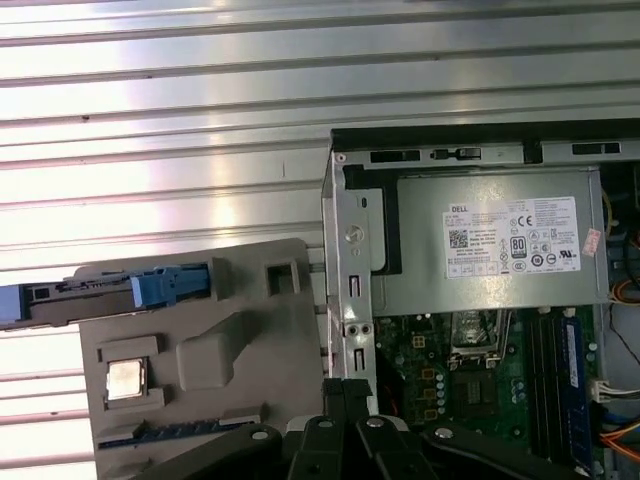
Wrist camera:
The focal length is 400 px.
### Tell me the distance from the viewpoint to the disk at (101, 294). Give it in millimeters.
220

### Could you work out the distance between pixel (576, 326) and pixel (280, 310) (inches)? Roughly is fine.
10

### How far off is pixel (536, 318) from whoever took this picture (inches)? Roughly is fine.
14

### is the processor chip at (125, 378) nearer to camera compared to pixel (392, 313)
no

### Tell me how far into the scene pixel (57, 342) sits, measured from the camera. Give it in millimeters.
371

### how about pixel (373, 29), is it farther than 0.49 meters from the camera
no

